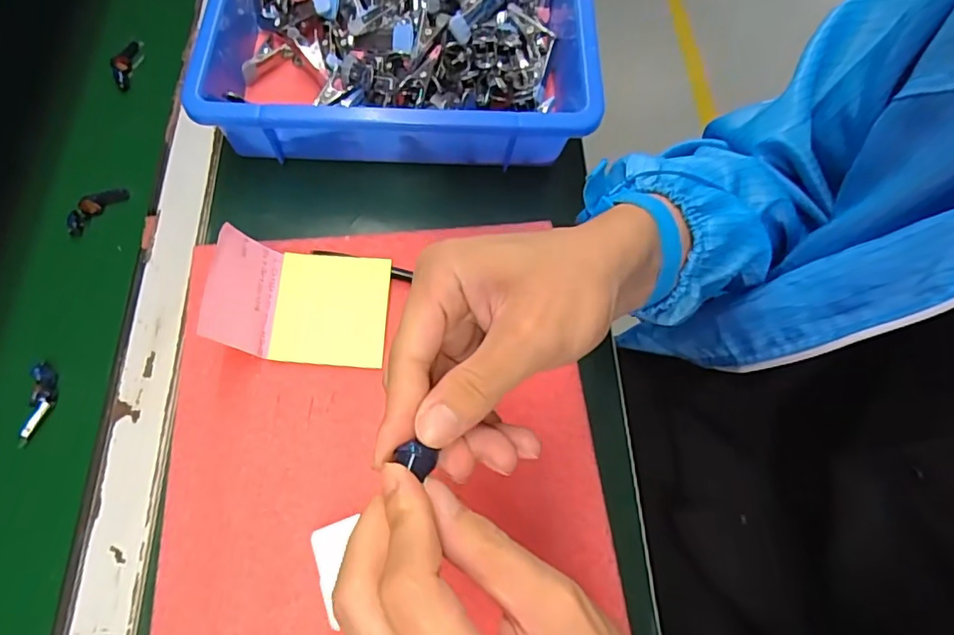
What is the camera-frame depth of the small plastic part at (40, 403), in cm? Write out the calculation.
Opposite edges: (43, 361), (26, 444)
Actual size parallel to the image plane: about 5.7 cm
Size in the image = sqrt((43 - 26)^2 + (444 - 361)^2) = 85 px
Focal length: about 550 px
Depth = focal length * actual size / size in the image = 550 * 5.7 / 85 = 36.9 cm
